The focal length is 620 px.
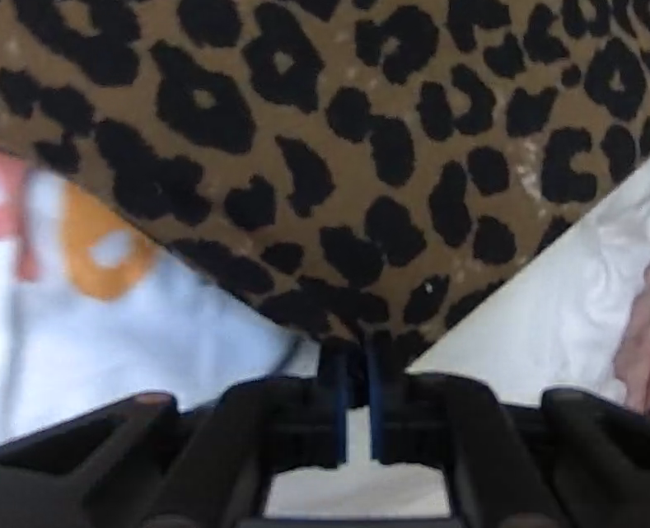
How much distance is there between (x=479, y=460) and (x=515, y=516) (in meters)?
0.014

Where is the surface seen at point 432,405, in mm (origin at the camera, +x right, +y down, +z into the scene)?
(19, 25, 103)

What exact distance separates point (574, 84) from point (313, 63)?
0.095m

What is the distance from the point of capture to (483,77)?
17.4cm

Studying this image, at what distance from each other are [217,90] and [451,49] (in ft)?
0.234

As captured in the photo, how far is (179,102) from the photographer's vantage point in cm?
14.0

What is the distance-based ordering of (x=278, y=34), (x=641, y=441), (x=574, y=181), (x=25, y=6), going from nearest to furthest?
(x=641, y=441), (x=25, y=6), (x=278, y=34), (x=574, y=181)

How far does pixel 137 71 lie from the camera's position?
13.5cm

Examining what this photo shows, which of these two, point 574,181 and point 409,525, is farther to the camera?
point 574,181

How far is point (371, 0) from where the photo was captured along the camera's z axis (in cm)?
15.6

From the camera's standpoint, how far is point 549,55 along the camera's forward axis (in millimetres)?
183

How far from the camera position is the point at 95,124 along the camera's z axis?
0.437ft

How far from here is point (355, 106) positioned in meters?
0.158

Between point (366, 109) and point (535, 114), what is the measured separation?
0.061m

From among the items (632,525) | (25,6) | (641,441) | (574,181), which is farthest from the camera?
(574,181)

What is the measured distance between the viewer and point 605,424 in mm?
85

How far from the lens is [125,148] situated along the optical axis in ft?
0.449

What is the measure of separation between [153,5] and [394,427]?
110 mm

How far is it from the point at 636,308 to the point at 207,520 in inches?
11.89

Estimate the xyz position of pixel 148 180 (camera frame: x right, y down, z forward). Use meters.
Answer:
(-0.042, -0.019, 0.141)

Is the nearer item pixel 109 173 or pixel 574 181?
pixel 109 173

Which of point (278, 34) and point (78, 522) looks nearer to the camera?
point (78, 522)

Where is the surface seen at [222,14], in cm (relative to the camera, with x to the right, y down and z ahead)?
(-2.6, -6.2, 14.1)
